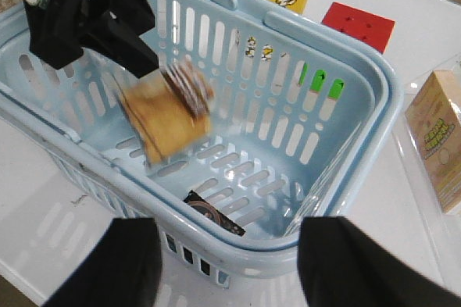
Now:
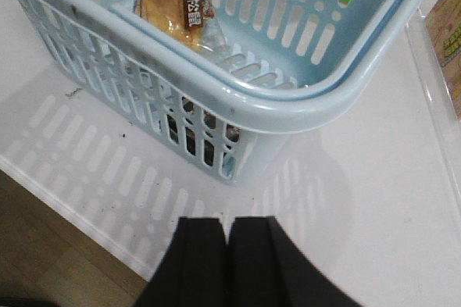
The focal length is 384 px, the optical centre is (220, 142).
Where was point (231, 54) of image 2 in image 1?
[226, 153]
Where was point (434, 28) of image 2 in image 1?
[415, 121]
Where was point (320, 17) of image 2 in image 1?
[305, 126]
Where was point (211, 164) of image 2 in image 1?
[208, 274]
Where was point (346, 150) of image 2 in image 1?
hidden
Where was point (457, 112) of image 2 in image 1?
[442, 205]
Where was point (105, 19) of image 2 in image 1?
[109, 175]
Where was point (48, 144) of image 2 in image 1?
[53, 254]
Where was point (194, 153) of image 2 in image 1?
[191, 263]
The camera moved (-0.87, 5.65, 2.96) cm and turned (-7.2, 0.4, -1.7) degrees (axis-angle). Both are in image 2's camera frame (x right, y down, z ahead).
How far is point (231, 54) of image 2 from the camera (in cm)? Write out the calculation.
In image 1: (226, 153)
Lens distortion: small
Corrected for the turn = (226, 153) rotated by (7.2, -0.4, 1.7) degrees = (224, 105)
Parallax in y = 105 - 54 = 51 px
Pixels from centre = 105 - 142 = -37 px
Depth = (focal length · move down - pixels from centre · move ahead) / parallax = (384 · 5.65 - (-37) · 2.96) / 51 = (2169.6 - (-109.52)) / 51 = 2279.12 / 51 = 44.7 cm
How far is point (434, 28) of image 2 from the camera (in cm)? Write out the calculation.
In image 1: (415, 121)
Lens distortion: small
Corrected for the turn = (415, 121) rotated by (7.2, -0.4, 1.7) degrees = (416, 78)
Parallax in y = 78 - 28 = 50 px
Pixels from centre = 78 - 142 = -64 px
Depth = (focal length · move down - pixels from centre · move ahead) / parallax = (384 · 5.65 - (-64) · 2.96) / 50 = (2169.6 - (-189.44)) / 50 = 2359.04 / 50 = 47.2 cm
